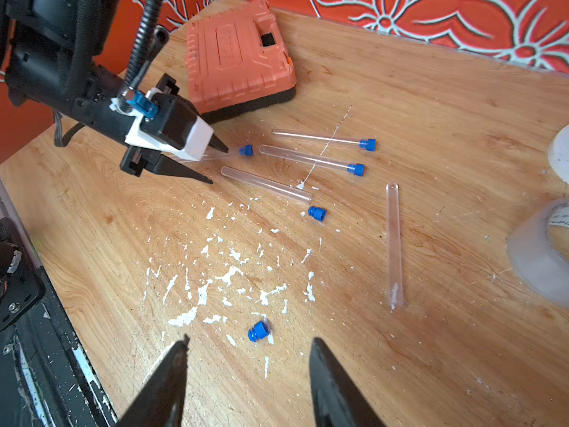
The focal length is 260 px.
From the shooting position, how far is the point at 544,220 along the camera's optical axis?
0.945 ft

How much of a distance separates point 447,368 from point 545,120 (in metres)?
0.35

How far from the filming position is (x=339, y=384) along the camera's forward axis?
7.5cm

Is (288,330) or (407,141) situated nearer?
(288,330)

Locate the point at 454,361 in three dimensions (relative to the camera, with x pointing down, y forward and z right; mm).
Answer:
(133, 277, 161)

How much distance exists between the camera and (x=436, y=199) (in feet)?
1.18

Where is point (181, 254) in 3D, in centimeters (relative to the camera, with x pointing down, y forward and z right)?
(5.4, 34.8, -14.7)

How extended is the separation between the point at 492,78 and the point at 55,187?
779 millimetres

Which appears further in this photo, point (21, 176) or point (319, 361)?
point (21, 176)

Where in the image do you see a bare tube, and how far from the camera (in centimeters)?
(394,241), 33.5 centimeters

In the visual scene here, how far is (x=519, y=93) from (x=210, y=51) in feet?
1.69

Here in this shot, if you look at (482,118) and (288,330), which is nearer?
(288,330)

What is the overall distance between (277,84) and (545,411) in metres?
0.47

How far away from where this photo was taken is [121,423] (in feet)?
0.19

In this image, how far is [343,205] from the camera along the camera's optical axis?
1.198 ft

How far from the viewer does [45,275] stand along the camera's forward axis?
13.75 inches

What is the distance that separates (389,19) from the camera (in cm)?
54.4

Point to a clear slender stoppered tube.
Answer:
(208,156)

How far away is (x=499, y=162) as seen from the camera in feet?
1.24
